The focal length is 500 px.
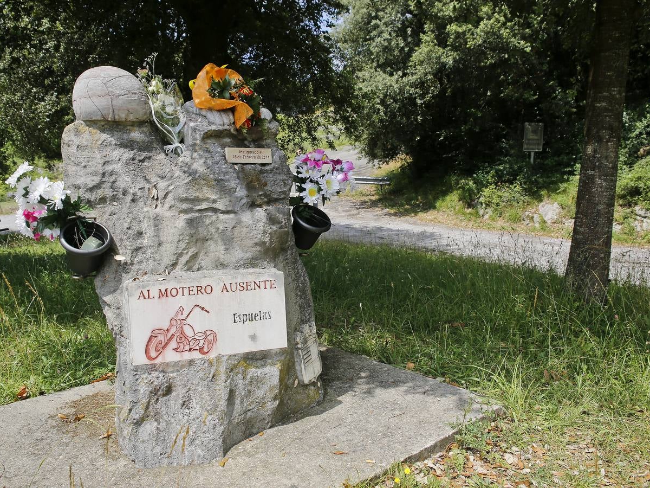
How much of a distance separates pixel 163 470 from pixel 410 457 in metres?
1.23

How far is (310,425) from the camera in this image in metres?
2.84

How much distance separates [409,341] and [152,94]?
2.65m

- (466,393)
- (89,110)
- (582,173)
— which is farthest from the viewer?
(582,173)

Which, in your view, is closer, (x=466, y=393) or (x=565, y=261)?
(x=466, y=393)

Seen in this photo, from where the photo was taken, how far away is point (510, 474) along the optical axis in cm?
255

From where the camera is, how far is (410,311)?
462 centimetres

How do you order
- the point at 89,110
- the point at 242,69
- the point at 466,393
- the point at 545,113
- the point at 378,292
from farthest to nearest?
the point at 545,113
the point at 242,69
the point at 378,292
the point at 466,393
the point at 89,110

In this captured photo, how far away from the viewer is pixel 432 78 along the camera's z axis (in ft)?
48.2

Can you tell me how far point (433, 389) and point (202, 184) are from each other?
1.94m

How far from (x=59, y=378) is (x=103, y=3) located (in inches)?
235

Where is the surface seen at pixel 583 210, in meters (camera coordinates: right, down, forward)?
(2.22, -0.29, 4.36)

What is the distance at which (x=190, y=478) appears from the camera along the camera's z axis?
2.39 m

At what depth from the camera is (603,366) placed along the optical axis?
3.37 metres

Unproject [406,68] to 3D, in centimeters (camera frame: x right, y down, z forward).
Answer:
(247, -533, 1526)

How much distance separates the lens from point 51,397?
3.28m

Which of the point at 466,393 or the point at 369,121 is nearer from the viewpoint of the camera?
the point at 466,393

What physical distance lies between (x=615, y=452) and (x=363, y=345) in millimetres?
1859

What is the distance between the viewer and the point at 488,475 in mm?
2537

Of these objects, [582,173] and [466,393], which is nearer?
[466,393]

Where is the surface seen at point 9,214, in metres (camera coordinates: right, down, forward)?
(-13.96, -1.28, 21.68)

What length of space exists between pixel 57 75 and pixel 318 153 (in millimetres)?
9797

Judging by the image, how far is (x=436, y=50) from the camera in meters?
14.0
